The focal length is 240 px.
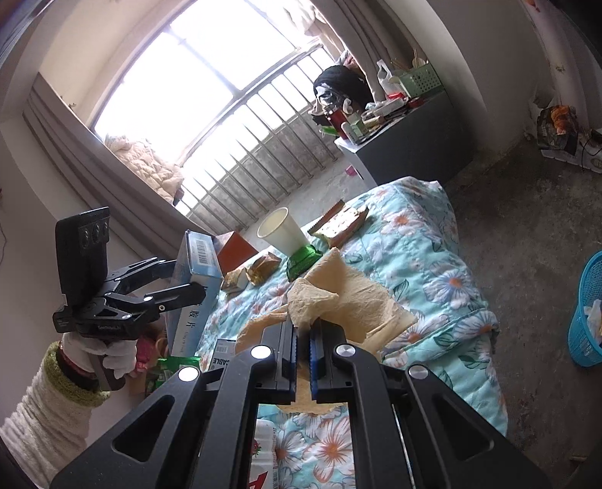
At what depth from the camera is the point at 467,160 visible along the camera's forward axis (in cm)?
94.8

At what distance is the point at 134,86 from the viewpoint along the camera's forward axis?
163.1 centimetres

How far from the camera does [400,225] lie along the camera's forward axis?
0.326 meters

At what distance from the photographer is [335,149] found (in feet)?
7.281

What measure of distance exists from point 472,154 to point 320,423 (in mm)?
1336

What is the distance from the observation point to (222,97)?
1.913 meters

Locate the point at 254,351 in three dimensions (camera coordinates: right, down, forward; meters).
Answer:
(-0.017, 0.040, 0.080)

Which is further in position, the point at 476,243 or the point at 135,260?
the point at 135,260

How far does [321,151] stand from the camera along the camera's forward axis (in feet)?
7.285

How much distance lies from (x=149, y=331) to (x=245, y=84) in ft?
7.518

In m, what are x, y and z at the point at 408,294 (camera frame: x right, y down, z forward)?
(0.122, 0.056, 0.244)

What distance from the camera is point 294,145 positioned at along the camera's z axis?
2170 millimetres

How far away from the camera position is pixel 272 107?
1.945 metres

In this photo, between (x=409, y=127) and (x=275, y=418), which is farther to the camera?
(x=409, y=127)

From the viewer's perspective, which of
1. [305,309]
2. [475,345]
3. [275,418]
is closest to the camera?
[305,309]

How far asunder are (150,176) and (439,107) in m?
2.085

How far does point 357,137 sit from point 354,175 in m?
0.808

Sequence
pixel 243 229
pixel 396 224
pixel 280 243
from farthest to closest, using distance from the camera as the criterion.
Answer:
pixel 243 229 > pixel 280 243 > pixel 396 224

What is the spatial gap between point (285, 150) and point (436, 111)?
1.616 metres

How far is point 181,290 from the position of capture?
0.564ft

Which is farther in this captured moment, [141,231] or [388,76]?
[141,231]

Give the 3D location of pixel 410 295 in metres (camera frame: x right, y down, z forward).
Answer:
(0.124, 0.057, 0.242)

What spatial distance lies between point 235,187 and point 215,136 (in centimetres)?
59.3
